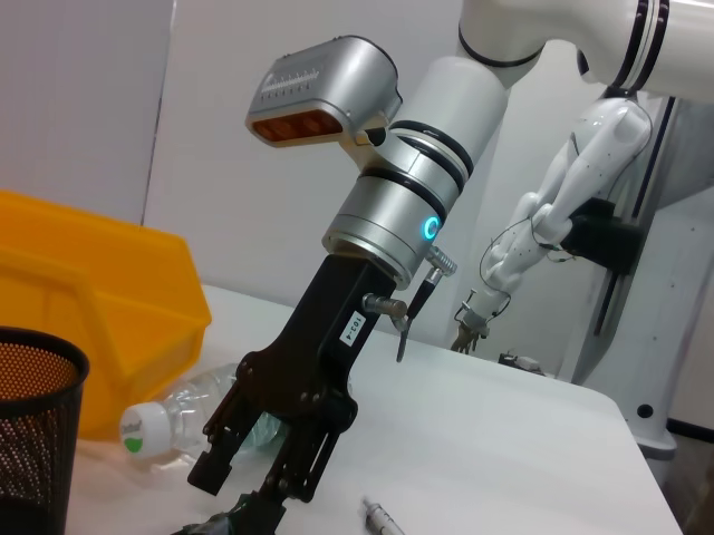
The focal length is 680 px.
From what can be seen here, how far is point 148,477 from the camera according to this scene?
426 millimetres

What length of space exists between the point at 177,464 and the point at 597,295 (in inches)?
73.18

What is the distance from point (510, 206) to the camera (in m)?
2.68

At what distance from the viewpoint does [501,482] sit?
0.52 metres

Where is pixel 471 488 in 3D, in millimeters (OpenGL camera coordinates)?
(89, -161, -502)

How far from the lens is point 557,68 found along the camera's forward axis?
2554 millimetres

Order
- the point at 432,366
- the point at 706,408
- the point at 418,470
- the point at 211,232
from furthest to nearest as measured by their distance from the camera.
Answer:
the point at 706,408 > the point at 211,232 > the point at 432,366 > the point at 418,470

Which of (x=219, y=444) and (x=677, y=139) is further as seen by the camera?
(x=677, y=139)

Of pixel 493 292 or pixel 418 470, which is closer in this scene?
pixel 418 470

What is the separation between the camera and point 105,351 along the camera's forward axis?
1.357 feet

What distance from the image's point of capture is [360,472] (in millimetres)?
488

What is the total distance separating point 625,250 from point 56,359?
1944 millimetres

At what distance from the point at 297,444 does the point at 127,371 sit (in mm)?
130

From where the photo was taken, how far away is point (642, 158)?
2.03m

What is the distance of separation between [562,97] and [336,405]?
2463 millimetres

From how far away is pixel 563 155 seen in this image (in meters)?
2.18

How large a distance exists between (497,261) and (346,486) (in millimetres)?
1719

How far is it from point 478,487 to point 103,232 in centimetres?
34.8

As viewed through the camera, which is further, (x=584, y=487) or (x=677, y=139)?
(x=677, y=139)

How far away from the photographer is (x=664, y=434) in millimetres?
2126

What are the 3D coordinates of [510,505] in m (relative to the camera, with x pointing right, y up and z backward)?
(0.115, -0.169, -0.491)

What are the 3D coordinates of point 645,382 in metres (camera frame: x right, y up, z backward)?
(0.894, -0.340, -2.073)

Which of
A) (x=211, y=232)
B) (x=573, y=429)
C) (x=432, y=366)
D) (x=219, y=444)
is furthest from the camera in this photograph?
(x=211, y=232)
